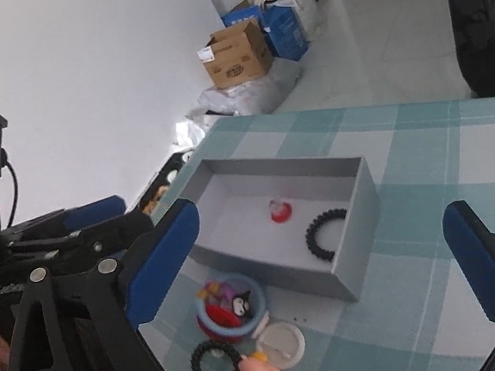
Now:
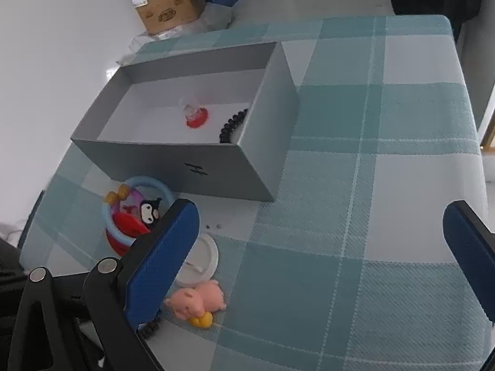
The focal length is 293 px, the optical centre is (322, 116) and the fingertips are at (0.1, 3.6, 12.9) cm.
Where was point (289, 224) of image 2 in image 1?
[370, 322]
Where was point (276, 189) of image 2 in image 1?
[359, 291]
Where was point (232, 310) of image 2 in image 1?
out of view
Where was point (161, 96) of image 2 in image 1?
[244, 189]
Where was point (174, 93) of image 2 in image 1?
[257, 187]
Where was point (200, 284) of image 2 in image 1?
[287, 369]
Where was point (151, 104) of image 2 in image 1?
[234, 193]
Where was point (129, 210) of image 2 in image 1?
[220, 300]
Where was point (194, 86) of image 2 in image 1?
[277, 184]
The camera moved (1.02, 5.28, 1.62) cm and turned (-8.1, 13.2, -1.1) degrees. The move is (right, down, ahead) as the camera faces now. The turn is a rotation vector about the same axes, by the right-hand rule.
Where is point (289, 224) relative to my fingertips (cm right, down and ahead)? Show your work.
In image 1: (370, 322)
Lens distortion: too large to triangulate
Depth by eye ≈ 17.4 cm
Right of the camera ≈ -2.0 cm
Down from the camera ≈ 6.7 cm
From the fingertips = (right, down, depth) − fingertips = (-2.0, 6.7, 17.4) − (0.1, 3.6, 12.9) = (-2.1, 3.1, 4.5) cm
Would closing now pinch that exact spot? no
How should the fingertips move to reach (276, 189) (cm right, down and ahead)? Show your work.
In image 1: (359, 291)
Lens distortion: too large to triangulate
Depth by eye ≈ 18.7 cm
Right of the camera ≈ -3.1 cm
Down from the camera ≈ 4.8 cm
From the fingertips = (right, down, depth) − fingertips = (-3.1, 4.8, 18.7) − (0.1, 3.6, 12.9) = (-3.2, 1.2, 5.8) cm
Would closing now pinch that exact spot? no
